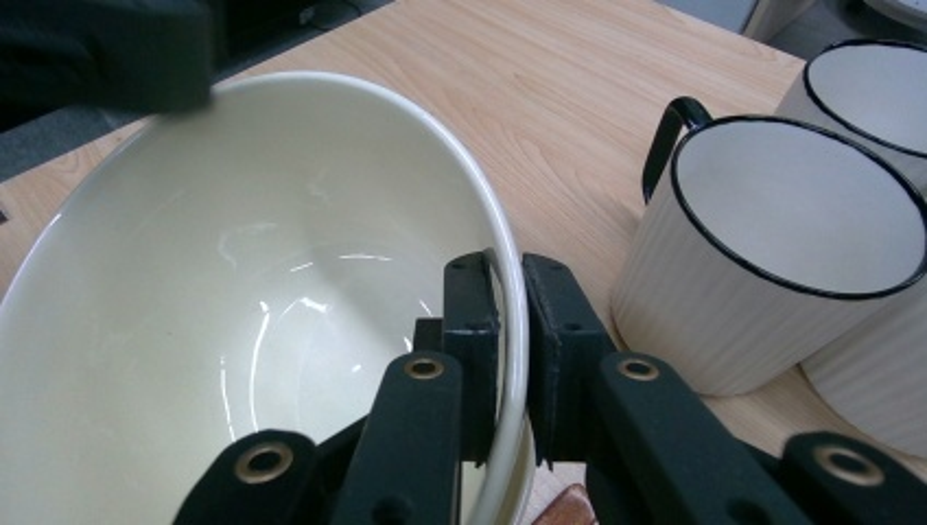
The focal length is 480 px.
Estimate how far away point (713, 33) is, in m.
0.410
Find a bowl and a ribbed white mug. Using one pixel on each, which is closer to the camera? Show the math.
Bowl: at (226, 283), depth ~ 13.4 cm
Ribbed white mug: at (781, 239), depth ~ 21.1 cm
Compare the depths: 13.4 < 21.1
Closer to the camera: bowl
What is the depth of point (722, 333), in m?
0.177
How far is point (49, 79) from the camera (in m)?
0.090
